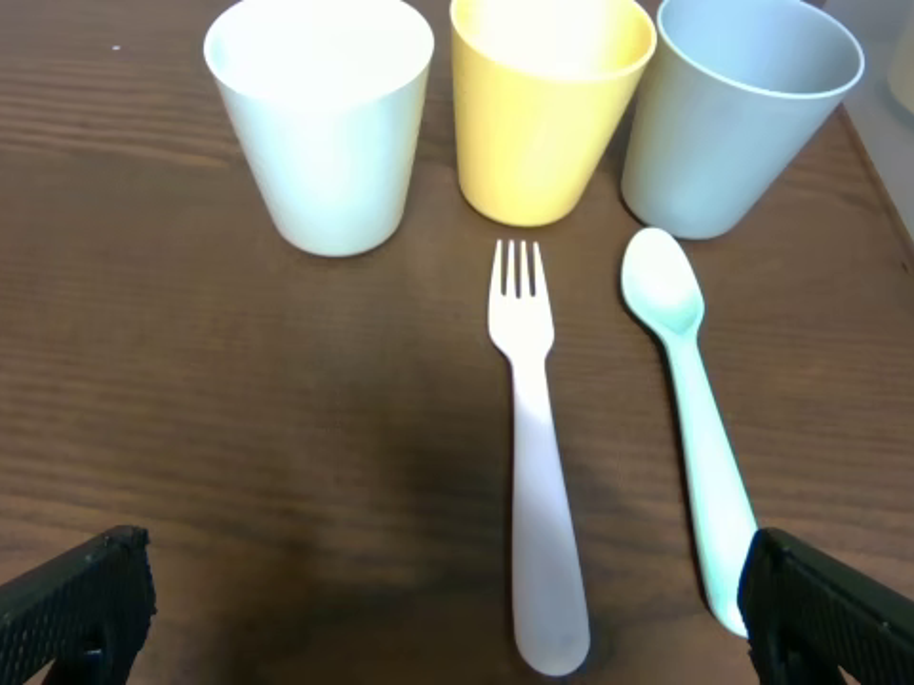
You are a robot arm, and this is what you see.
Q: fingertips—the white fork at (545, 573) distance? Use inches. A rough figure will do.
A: 4in
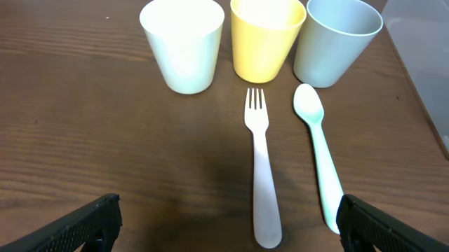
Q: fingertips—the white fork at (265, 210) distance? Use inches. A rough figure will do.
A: 4in
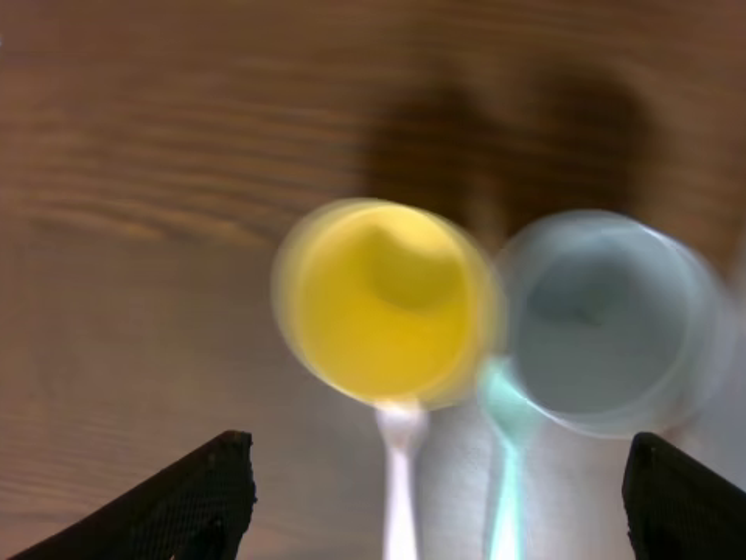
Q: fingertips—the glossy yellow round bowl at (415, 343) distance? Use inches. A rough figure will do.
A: 5in
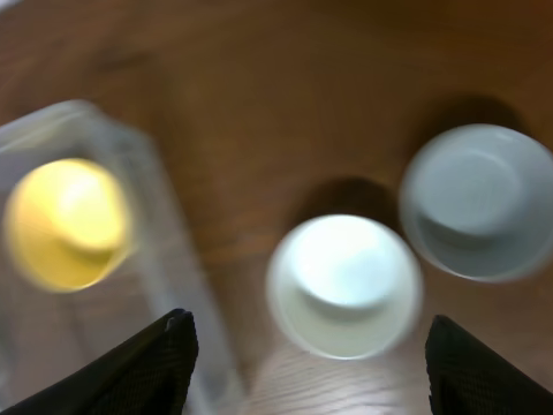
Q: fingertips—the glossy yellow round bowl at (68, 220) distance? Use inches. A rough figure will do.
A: 13in
